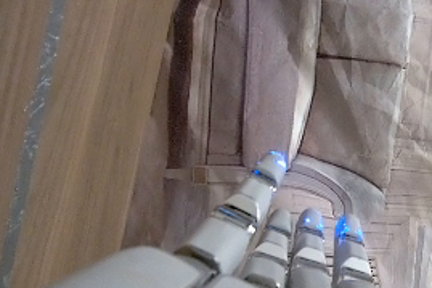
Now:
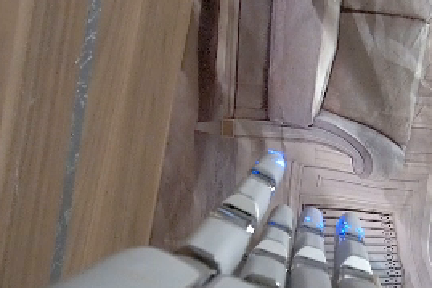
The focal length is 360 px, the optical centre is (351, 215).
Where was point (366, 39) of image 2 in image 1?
[343, 84]
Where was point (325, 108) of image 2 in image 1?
[302, 152]
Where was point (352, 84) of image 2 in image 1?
[330, 128]
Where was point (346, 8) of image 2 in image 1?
[322, 54]
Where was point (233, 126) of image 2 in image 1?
[205, 172]
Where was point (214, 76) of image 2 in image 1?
[185, 121]
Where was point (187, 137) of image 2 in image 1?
[155, 185]
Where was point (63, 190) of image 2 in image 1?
[2, 252]
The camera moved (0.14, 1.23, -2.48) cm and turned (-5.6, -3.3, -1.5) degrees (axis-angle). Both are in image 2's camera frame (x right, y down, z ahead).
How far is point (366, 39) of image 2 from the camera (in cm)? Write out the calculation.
Match in image 1: (343, 84)
Lens distortion: small, but non-square pixels can throw off triangulation
Estimated depth ≈ 59.2 cm
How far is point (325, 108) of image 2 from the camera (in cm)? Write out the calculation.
Match in image 1: (302, 152)
Lens distortion: small, but non-square pixels can throw off triangulation
Estimated depth ≈ 60.8 cm
